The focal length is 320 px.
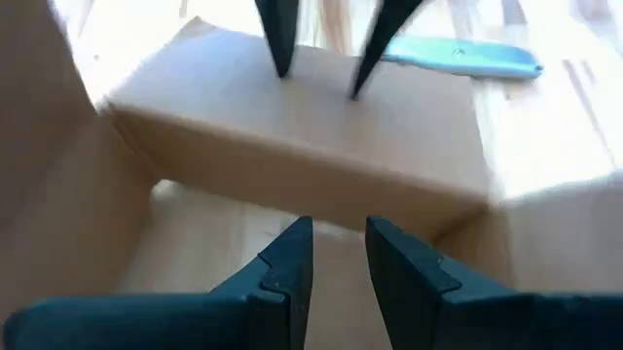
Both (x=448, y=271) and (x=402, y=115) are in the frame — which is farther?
(x=402, y=115)

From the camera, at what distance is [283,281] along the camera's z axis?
0.205 feet

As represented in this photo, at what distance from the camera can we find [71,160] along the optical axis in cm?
15.1

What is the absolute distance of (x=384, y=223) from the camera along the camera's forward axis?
9.8cm

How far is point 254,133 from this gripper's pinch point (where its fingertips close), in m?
0.078

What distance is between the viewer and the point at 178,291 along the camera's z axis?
21.6cm

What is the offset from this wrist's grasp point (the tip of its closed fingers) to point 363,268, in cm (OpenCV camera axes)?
(2.5, 4.5, 11.3)

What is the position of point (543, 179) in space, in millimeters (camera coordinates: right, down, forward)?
(183, 1, 249)

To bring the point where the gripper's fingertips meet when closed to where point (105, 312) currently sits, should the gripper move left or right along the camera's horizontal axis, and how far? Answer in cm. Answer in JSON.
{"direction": "left", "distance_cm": 3.3}

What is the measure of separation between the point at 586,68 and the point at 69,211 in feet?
1.371

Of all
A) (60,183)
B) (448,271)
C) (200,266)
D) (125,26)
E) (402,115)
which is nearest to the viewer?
(448,271)

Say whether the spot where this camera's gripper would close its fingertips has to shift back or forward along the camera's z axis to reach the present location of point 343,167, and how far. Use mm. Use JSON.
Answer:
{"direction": "forward", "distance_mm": 51}

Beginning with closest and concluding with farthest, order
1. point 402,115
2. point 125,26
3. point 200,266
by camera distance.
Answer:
point 402,115
point 200,266
point 125,26

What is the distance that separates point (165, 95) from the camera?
0.556 feet

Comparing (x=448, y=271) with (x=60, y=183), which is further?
(x=60, y=183)

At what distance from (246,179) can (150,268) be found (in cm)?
9.8

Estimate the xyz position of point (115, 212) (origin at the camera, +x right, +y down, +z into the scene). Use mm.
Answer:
(-121, 21, 191)

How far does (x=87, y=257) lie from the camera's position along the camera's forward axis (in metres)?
0.174

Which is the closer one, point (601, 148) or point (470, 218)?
point (470, 218)

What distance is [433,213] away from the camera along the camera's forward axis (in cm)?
17.5

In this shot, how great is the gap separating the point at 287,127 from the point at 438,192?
0.084 meters

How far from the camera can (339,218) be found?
0.216 meters

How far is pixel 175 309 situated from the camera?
1.36 inches

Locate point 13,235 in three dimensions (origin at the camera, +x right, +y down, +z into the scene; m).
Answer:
(-0.124, 0.024, 0.129)

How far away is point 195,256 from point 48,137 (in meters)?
0.121

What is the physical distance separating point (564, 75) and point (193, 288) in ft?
1.201

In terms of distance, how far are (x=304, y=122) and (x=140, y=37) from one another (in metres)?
0.242
